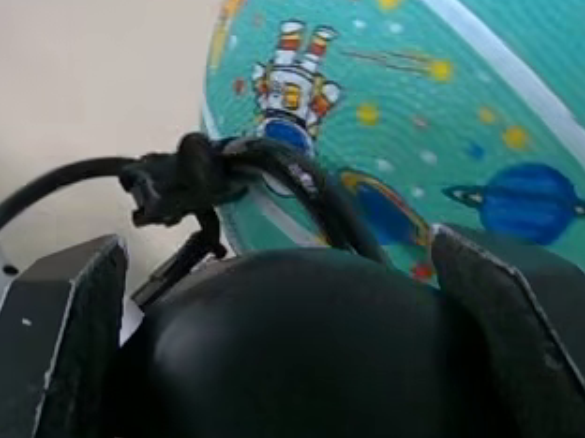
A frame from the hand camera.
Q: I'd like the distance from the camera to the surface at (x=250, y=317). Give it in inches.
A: Approximately 3 in
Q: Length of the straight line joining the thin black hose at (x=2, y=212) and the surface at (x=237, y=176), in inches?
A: Approximately 3 in
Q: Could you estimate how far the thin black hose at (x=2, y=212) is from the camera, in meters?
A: Approximately 0.20 m
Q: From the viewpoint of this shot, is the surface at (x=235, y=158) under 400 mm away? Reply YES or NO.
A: YES
